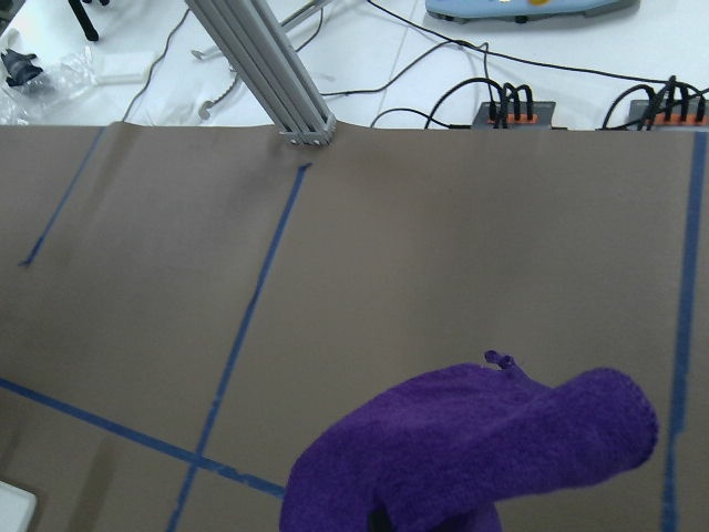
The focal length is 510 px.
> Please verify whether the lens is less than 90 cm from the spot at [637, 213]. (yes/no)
Yes
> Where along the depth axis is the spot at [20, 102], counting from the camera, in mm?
Approx. 1145 mm
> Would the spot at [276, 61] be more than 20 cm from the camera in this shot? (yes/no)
Yes
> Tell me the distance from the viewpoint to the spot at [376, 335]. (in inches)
Approx. 19.3 in
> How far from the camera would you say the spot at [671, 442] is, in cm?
Approx. 36.9 cm
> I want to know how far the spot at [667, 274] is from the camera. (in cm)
Approx. 41.9 cm
